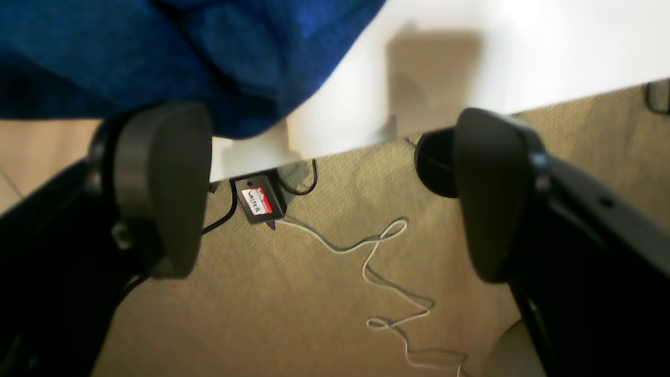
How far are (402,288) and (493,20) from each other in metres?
1.158

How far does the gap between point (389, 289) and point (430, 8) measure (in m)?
1.161

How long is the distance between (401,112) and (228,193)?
3.138ft

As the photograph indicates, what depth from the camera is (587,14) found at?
0.132 m

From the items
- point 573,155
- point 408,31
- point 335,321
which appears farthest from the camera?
point 335,321

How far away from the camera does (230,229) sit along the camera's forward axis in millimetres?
1127

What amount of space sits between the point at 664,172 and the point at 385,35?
114.0 cm

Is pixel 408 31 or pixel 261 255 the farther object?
pixel 261 255

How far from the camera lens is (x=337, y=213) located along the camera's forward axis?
1081 mm

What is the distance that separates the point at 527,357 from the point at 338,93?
4.253ft

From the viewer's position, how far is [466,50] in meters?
0.138

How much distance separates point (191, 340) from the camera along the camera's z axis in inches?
55.48

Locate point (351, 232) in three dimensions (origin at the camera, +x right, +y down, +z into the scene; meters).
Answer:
(0.046, 0.121, 1.116)

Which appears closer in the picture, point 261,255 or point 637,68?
point 637,68

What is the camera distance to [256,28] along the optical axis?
0.408ft

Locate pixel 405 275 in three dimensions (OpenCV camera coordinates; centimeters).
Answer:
(20.7, 25.2, 119.1)

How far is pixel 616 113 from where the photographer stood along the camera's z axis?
0.896 metres

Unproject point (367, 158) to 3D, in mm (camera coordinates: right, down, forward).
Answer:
(81, -76, 986)

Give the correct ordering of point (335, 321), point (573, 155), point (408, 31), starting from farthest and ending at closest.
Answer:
point (335, 321) → point (573, 155) → point (408, 31)

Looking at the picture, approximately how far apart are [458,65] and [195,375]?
166.9cm

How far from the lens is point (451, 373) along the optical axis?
4.725 feet

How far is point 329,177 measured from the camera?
1.020 meters
